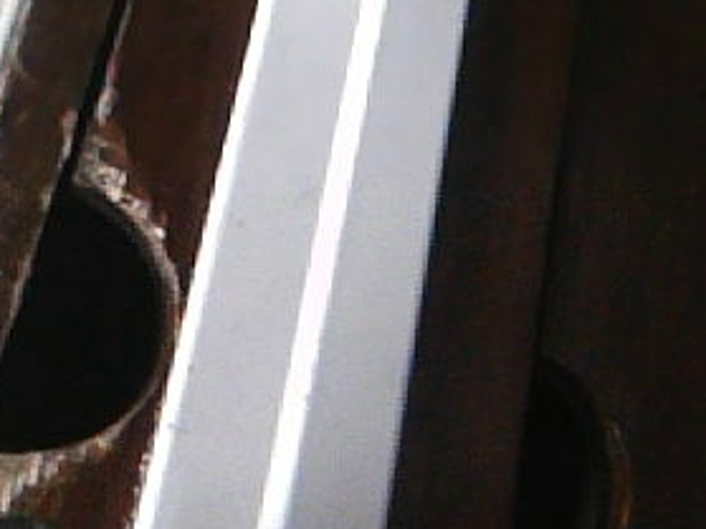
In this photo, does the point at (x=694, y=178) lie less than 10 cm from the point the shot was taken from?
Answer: no
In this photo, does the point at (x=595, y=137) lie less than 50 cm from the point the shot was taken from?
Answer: yes
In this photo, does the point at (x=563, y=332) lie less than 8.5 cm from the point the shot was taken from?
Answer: no
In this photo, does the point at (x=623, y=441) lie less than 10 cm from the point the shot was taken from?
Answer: no
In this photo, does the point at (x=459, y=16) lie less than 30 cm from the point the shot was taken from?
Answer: yes
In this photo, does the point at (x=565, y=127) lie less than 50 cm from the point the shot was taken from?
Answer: yes
